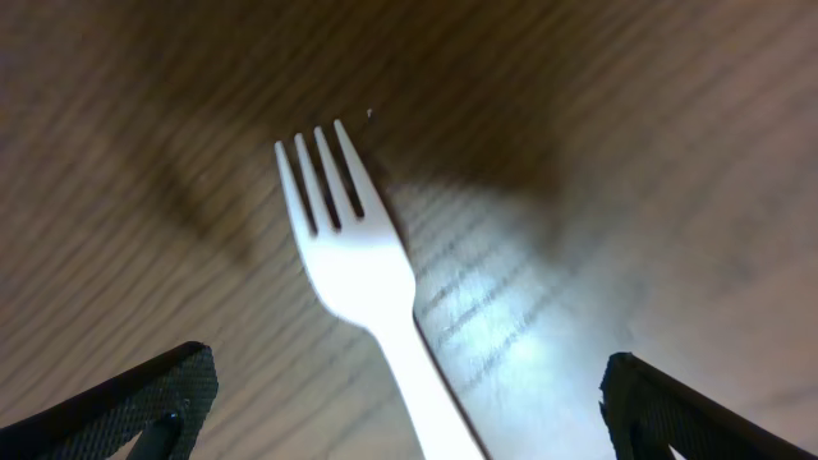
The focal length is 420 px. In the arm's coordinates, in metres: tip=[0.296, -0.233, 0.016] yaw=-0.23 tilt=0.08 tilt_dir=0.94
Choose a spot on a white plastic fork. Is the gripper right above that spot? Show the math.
White plastic fork: pixel (353, 254)
Spot straight below the gripper: (402, 323)
Gap right in the image ~ -0.012 m
Gap up in the image ~ 0.022 m
Image right, in the arm's axes = (cos(yaw), sin(yaw)) = (cos(-0.23), sin(-0.23)) = (0.974, -0.228)
Image up, in the arm's axes = (-sin(yaw), cos(yaw)) = (0.228, 0.974)
Move = gap right * image right + gap up * image up = -0.012 * (0.974, -0.228) + 0.022 * (0.228, 0.974) = (-0.007, 0.024) m
Target = tip + move = (0.296, -0.233) + (-0.007, 0.024) = (0.289, -0.209) m
Length of the move = sqrt((-0.007)**2 + 0.024**2) = 0.025 m
Lined up (within 0.02 m)? 0.025 >= 0.02, so no
